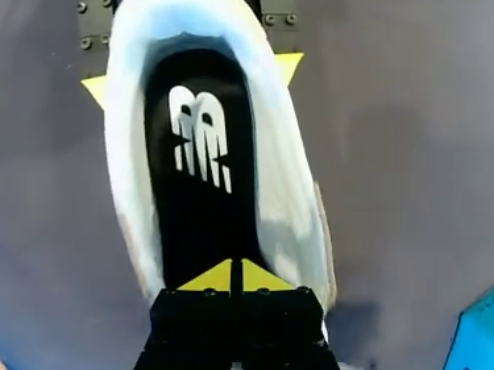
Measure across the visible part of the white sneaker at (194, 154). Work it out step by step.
Physical span ≈ 7.6 cm
Opposite edges: (110, 176), (298, 129)
Apparent span = √((298 - 110)² + (176 - 129)²) = 194 px
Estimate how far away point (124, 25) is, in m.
0.07
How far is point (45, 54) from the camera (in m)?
0.18
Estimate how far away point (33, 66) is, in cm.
17.6
